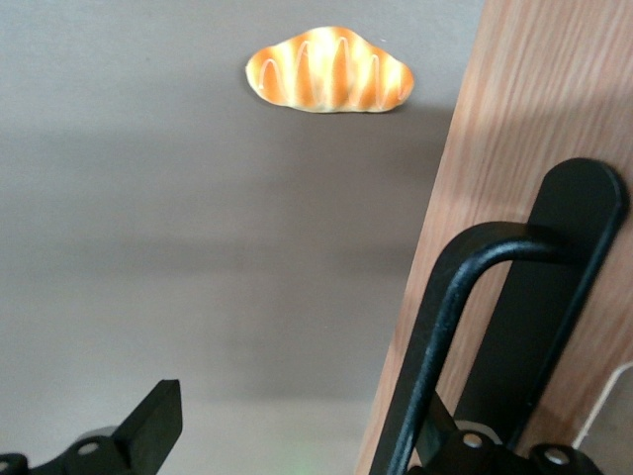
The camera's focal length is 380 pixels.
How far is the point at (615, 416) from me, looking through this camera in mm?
approximately 102 mm
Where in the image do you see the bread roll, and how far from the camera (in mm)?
(330, 69), 289 mm
